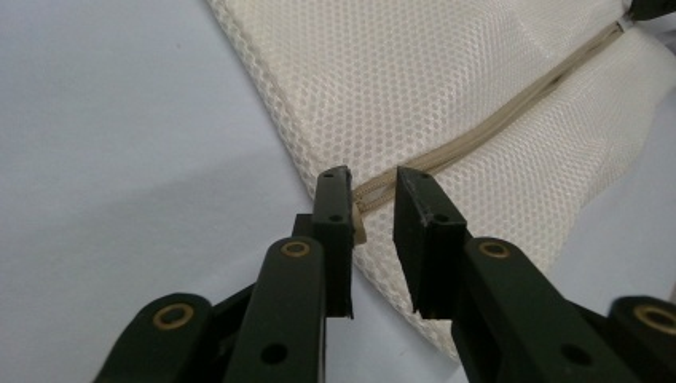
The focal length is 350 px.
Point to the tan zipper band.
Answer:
(487, 123)

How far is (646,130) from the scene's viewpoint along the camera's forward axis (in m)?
0.280

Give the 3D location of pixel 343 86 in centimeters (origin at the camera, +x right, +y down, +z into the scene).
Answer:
(0.2, -4.9, 16.3)

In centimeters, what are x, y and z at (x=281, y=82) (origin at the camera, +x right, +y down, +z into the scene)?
(-2.5, -4.7, 15.0)

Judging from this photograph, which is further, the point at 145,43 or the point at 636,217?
the point at 636,217

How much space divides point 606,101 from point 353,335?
0.269 meters

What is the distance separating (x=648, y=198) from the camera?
260mm

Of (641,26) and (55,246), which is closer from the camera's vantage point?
(55,246)

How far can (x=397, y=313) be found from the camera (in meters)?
0.150

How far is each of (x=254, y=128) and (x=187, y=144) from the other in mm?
27

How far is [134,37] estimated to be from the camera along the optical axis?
13.4cm

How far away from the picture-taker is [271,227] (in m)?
0.135

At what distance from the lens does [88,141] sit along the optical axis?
4.61 inches

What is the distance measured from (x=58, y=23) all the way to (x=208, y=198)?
0.270 ft

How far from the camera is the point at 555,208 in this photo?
203 millimetres

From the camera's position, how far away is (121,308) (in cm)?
10.9

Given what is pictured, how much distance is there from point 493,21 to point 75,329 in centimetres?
26.0

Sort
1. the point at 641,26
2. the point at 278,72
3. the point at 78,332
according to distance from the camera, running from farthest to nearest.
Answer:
the point at 641,26 > the point at 278,72 > the point at 78,332
